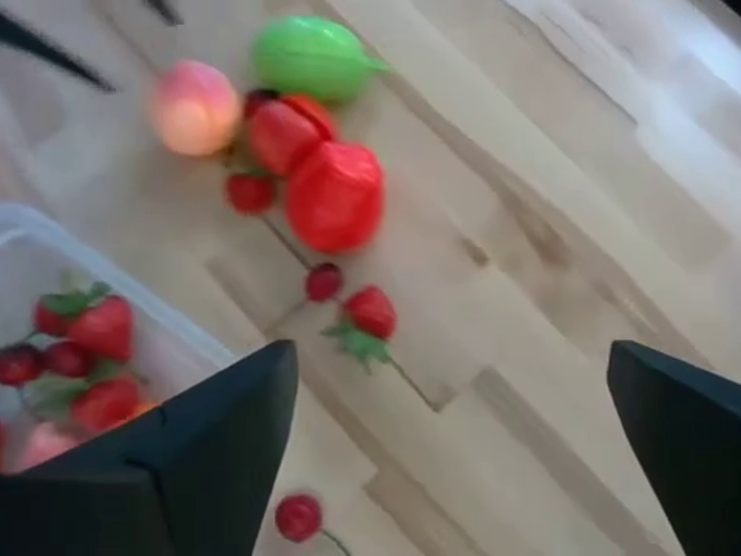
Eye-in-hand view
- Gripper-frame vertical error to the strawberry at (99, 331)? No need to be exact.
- down: 61 mm
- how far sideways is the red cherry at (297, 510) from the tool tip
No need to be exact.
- left: 74 mm
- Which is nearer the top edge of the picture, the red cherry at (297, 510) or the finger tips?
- the finger tips
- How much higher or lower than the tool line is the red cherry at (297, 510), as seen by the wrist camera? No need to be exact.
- down: 145 mm
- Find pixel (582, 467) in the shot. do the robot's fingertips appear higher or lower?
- higher
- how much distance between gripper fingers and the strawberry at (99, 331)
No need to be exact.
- about 230 mm
